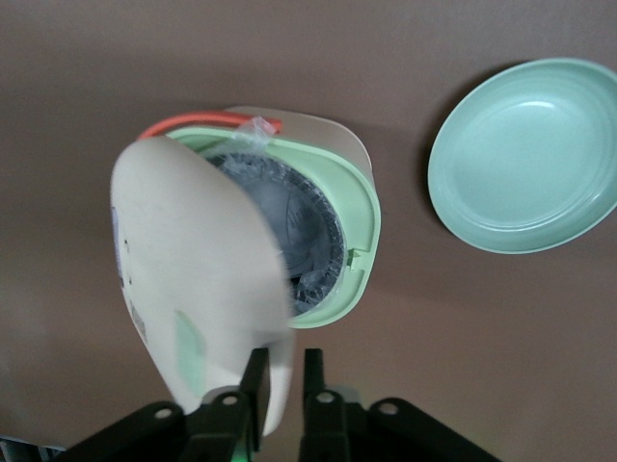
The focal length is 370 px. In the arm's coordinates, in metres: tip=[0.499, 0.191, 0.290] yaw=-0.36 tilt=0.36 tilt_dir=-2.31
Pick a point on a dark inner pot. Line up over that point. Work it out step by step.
Dark inner pot: at (294, 236)
Where the gripper would land: (294, 338)
Offset right in the picture ~ -0.020 m
Offset up in the picture ~ -0.003 m
Picture right, in the arm's axes = (cos(yaw), sin(yaw)) = (cos(-0.36), sin(-0.36)) = (0.936, -0.352)
Picture up, in the arm's axes = (-sin(yaw), cos(yaw)) = (0.352, 0.936)
Move = offset right * picture right + offset up * picture up = -0.020 * (0.936, -0.352) + (-0.003) * (0.352, 0.936) = (-0.020, 0.004) m
New position = tip + move = (0.499, 0.191) + (-0.020, 0.004) = (0.479, 0.195) m
Distance to move = sqrt((-0.020)**2 + 0.004**2) = 0.02040 m
Lined up before moving (within 0.02 m)? 0.02040 >= 0.02, so no
